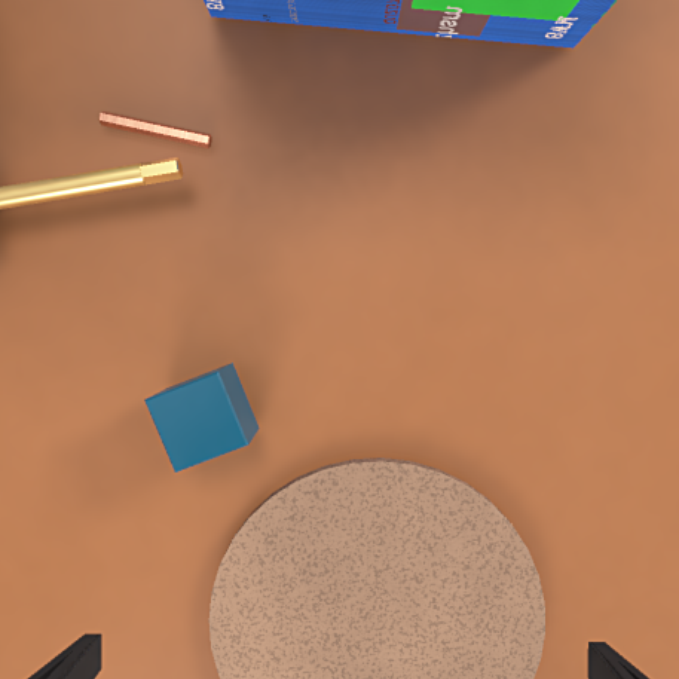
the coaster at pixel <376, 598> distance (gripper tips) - 2.3 inches
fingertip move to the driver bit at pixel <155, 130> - left 2.1 inches; up 4.9 inches; forward 1.9 inches
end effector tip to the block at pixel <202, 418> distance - 2.7 inches
